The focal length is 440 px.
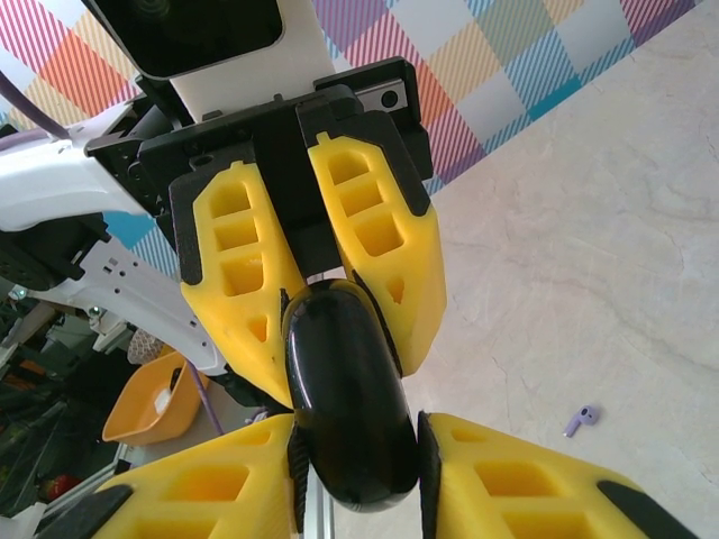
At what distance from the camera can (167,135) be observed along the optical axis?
14.0 cm

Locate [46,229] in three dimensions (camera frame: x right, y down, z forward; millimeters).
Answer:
(-268, -36, 382)

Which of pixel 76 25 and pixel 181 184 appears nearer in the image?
pixel 181 184

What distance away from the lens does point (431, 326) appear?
10.7cm

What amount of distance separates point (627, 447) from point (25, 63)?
83.8 centimetres

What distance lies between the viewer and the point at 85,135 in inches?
10.77

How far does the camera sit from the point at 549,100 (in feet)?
2.33

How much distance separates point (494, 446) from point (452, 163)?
2.417 ft

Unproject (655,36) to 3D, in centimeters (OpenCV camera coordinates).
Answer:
(41.2, -32.1, 59.9)

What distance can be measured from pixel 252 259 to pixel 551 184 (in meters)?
0.54

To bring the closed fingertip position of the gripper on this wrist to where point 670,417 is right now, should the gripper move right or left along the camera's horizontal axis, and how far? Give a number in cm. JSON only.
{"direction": "right", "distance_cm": 23.8}

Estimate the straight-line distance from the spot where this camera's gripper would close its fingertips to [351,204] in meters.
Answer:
0.06

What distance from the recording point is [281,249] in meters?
0.11

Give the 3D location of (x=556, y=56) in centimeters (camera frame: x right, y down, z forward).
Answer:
(30.9, -32.8, 66.9)

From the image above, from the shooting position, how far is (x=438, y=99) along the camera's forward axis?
691 millimetres

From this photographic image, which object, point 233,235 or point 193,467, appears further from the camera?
point 233,235

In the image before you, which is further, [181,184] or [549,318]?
[549,318]

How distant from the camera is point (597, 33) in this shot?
65.2 centimetres

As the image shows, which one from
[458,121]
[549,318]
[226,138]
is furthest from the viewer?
[458,121]

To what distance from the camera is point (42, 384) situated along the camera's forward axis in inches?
119.03

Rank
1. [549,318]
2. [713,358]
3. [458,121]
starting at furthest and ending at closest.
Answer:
[458,121], [549,318], [713,358]

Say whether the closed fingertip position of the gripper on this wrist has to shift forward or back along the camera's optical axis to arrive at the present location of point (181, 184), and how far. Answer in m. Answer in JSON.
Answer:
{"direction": "forward", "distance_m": 0.031}

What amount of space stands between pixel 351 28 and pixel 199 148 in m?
0.57

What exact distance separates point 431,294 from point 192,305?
5.8 cm

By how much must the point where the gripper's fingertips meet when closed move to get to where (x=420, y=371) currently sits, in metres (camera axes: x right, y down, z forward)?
(0.077, 0.082, 0.425)

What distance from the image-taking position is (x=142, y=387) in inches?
36.68

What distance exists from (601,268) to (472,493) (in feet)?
1.48
